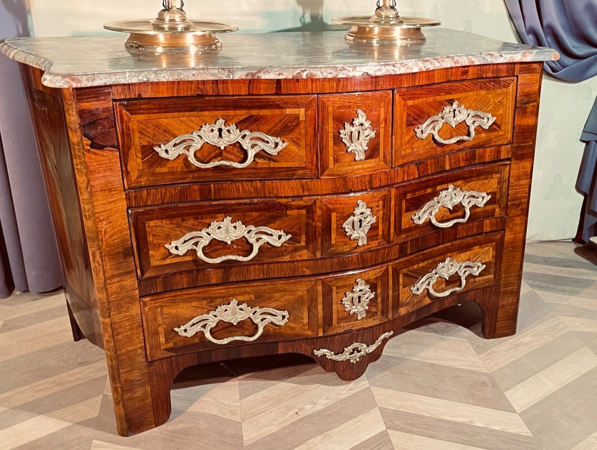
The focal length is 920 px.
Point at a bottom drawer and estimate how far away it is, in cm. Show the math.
Position in the image: (317, 300)
Edge pixels: (147, 333), (499, 264)
Apparent size = sqrt((499 - 147)**2 + (333 - 264)**2) = 359 px
True size ~ 94.0 cm
Depth = focal length * true size / apparent size = 920 * 94.0 / 359 = 240.9 cm
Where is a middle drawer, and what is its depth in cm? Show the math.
Position in the image: (308, 226)
Edge pixels: (135, 250), (505, 197)
Apparent size = sqrt((505 - 135)**2 + (250 - 197)**2) = 374 px
True size ~ 94.5 cm
Depth = focal length * true size / apparent size = 920 * 94.5 / 374 = 232.5 cm
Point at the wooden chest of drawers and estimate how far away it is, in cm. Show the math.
Position in the image: (284, 212)
Edge pixels: (62, 244), (528, 180)
Apparent size = sqrt((528 - 62)**2 + (244 - 180)**2) = 470 px
True size ~ 118.7 cm
Depth = focal length * true size / apparent size = 920 * 118.7 / 470 = 232.3 cm
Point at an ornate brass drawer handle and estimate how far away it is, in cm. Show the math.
Position in the image: (221, 141)
Edge pixels: (153, 147), (287, 142)
Apparent size = sqrt((287 - 153)**2 + (147 - 142)**2) = 134 px
True size ~ 31.7 cm
Depth = focal length * true size / apparent size = 920 * 31.7 / 134 = 217.6 cm
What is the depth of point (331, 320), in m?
2.427
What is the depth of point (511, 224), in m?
2.621
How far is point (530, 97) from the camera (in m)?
2.482
